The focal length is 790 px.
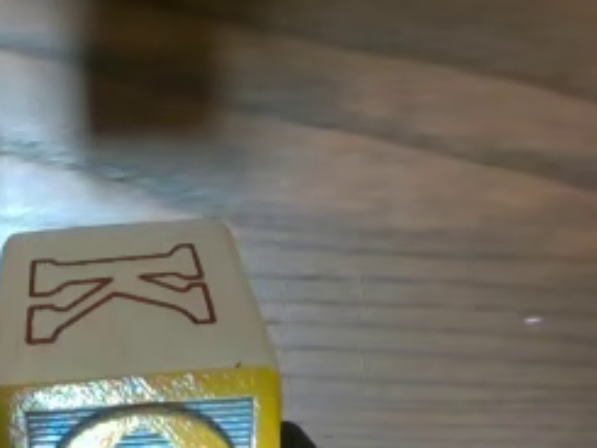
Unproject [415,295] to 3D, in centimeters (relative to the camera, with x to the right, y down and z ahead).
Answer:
(2.1, 1.4, 15.9)

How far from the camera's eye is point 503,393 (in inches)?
6.89

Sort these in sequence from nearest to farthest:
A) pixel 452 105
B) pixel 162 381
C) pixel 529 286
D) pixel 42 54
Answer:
pixel 162 381 < pixel 42 54 < pixel 452 105 < pixel 529 286

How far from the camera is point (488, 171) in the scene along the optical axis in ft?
0.49

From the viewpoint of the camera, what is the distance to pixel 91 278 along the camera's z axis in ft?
0.31

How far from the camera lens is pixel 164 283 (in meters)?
0.09

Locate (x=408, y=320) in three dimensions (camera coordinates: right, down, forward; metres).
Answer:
(0.020, 0.018, 0.161)

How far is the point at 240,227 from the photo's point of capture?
143 millimetres

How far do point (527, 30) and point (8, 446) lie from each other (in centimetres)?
10.4

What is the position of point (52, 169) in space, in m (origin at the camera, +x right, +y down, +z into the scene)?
(-0.042, -0.009, 0.130)

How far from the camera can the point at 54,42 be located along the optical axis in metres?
0.12

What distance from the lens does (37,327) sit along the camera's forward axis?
8.5cm

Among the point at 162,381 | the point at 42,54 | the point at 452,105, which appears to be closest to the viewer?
the point at 162,381

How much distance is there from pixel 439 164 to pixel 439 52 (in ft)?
0.07

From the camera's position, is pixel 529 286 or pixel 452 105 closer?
pixel 452 105

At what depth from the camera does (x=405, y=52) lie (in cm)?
13.5

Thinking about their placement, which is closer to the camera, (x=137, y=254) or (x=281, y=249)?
(x=137, y=254)

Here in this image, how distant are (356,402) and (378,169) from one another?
52mm

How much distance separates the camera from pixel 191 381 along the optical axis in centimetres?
8.2

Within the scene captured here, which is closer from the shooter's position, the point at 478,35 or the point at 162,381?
the point at 162,381

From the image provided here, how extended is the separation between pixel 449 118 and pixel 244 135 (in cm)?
3.5

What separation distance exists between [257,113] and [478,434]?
3.50 inches
